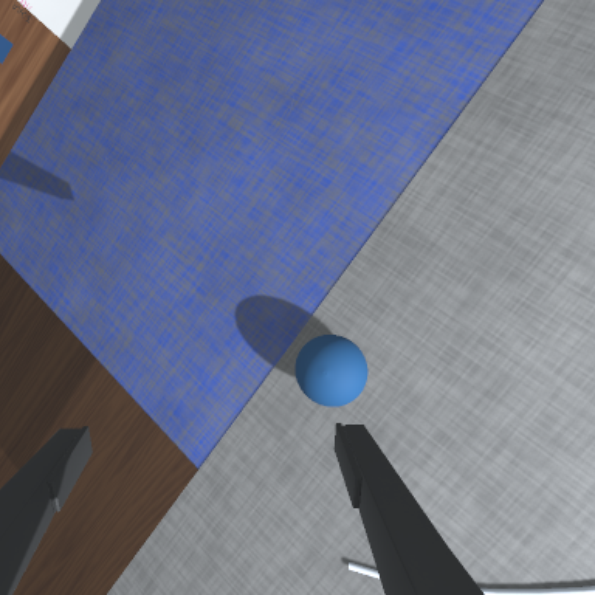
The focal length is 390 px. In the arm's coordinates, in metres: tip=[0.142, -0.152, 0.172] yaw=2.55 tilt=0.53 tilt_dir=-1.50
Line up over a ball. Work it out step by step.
Ball: pixel (330, 371)
Spot straight below the gripper: (301, 386)
Gap right in the picture ~ 0.016 m
Gap up in the picture ~ 0.010 m
Picture right, in the arm's axes = (cos(yaw), sin(yaw)) = (cos(2.55), sin(2.55)) = (-0.830, 0.558)
Picture up, in the arm's axes = (-sin(yaw), cos(yaw)) = (-0.558, -0.830)
Move = gap right * picture right + gap up * picture up = 0.016 * (-0.830, 0.558) + 0.010 * (-0.558, -0.830) = (-0.019, 0.001) m
Goal = tip + move = (0.142, -0.152) + (-0.019, 0.001) = (0.123, -0.151) m
Distance to move = sqrt((-0.019)**2 + 0.001**2) = 0.019 m
Lined up to begin with (within 0.02 m)? 0.019 < 0.02, so yes
